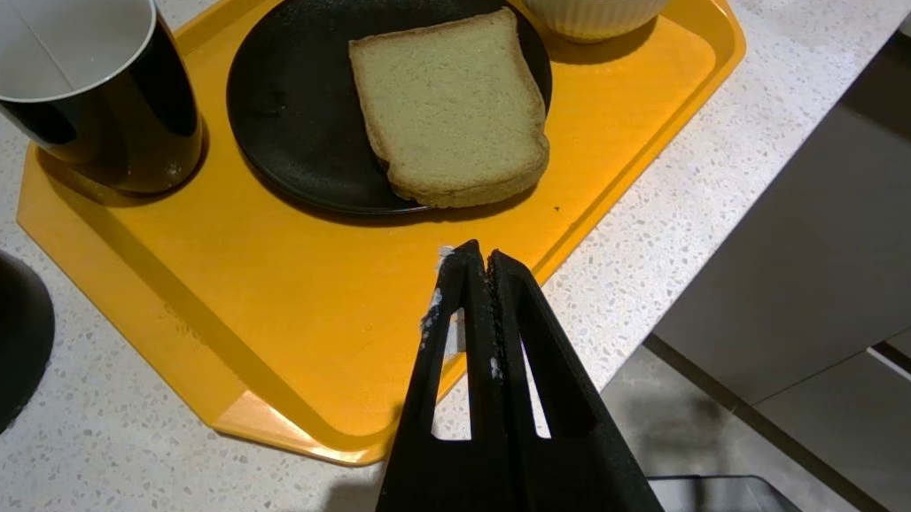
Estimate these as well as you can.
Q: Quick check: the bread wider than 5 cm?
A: Yep
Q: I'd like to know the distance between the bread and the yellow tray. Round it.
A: 16 cm
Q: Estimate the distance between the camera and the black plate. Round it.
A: 36 cm
